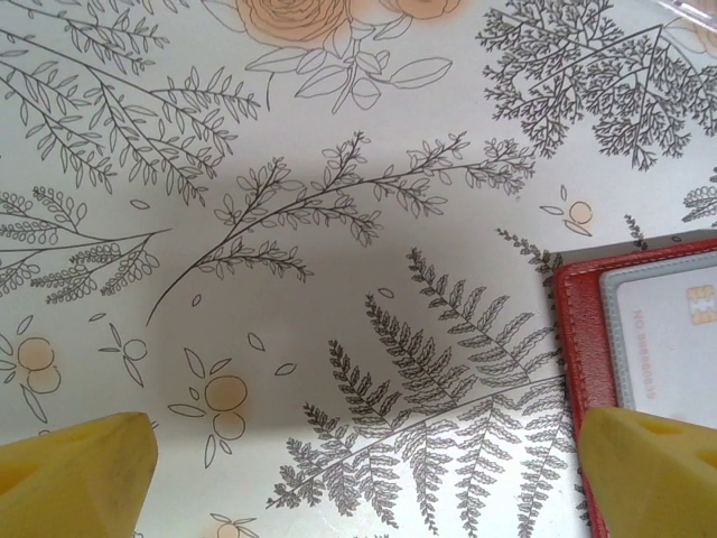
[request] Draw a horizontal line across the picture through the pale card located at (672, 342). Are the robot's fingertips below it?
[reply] Yes.
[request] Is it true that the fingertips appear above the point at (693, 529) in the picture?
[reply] Yes.
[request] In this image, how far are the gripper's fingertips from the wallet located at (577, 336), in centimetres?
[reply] About 8.1 centimetres straight-line.
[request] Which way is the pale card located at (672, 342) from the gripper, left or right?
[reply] It's right for the pale card located at (672, 342).
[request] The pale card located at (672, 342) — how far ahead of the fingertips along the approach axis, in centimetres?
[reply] Estimated 4.3 centimetres.
